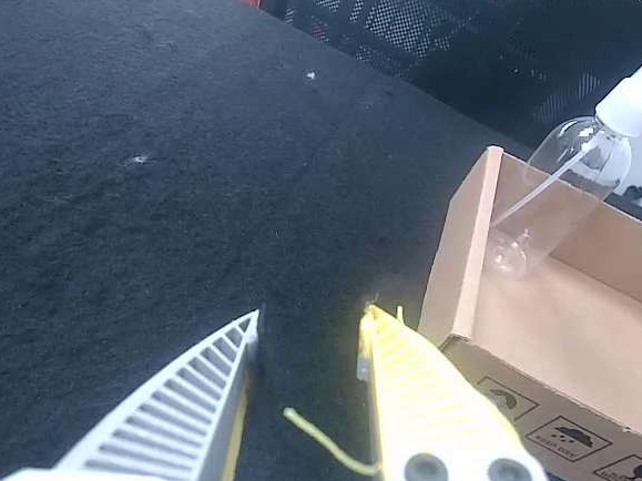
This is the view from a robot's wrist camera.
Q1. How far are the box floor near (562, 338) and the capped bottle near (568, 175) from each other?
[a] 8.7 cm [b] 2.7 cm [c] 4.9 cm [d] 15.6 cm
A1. [a] 8.7 cm

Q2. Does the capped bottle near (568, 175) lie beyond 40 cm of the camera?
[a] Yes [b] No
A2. [b] No

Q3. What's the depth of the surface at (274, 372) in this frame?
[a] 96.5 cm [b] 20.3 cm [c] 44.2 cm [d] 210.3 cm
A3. [b] 20.3 cm

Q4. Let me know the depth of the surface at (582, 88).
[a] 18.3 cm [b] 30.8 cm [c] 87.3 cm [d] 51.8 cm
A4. [d] 51.8 cm

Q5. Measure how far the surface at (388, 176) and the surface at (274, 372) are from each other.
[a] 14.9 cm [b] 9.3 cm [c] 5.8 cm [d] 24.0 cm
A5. [a] 14.9 cm

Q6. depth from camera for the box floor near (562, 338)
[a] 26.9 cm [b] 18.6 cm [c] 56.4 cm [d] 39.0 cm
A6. [a] 26.9 cm

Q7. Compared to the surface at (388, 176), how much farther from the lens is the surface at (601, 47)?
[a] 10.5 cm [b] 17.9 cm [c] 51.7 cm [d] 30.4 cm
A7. [b] 17.9 cm

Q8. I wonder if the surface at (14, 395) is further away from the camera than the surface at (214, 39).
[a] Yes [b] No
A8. [b] No

